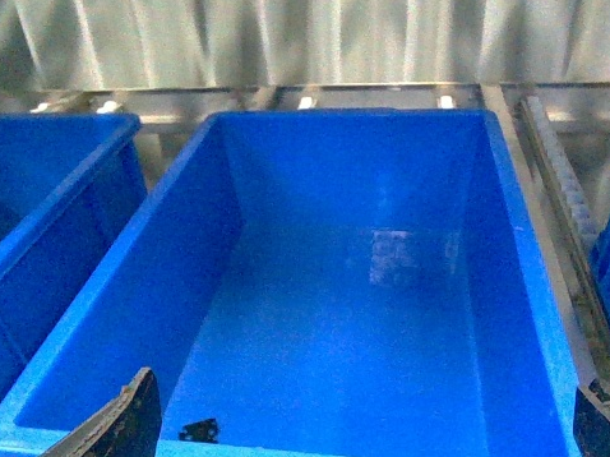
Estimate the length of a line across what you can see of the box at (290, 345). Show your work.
Real size ≈ 36.1 cm
Opposite edges: (44, 345), (568, 345)
Apparent size = 568 − 44 = 524 px
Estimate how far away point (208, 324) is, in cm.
60.5
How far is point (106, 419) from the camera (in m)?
0.082
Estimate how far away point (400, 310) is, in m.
0.615
